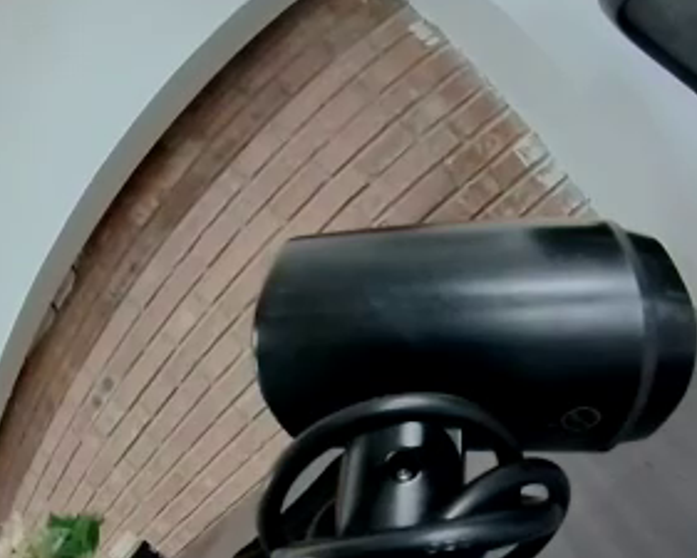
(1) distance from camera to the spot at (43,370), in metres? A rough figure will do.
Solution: 0.86
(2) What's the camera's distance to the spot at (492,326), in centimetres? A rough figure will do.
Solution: 9
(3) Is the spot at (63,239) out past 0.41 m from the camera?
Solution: yep
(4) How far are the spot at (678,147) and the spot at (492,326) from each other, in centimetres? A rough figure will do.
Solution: 64
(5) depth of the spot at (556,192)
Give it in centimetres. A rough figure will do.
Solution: 70
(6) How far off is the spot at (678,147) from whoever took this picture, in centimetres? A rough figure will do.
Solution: 47
